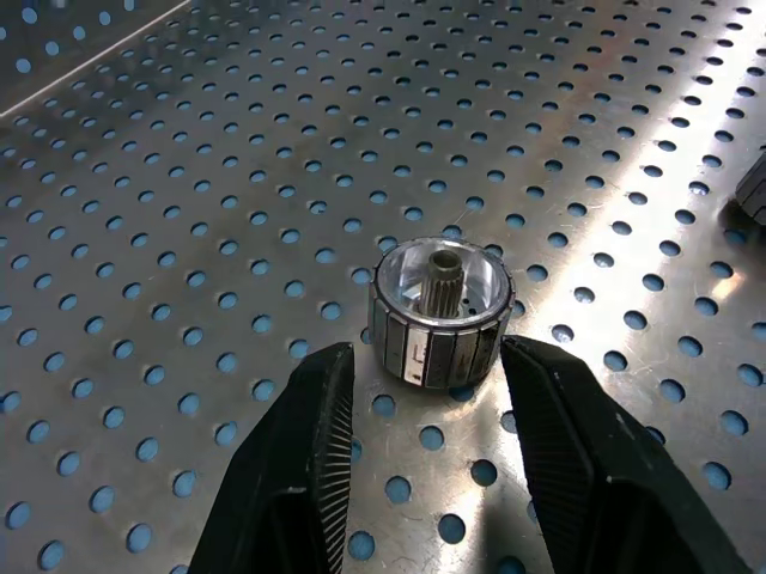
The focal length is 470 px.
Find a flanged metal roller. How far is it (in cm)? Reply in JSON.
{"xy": [443, 293], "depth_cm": 11.1}
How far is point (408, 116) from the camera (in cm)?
19.9
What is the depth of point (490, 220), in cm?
16.4
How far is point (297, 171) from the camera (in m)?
0.184
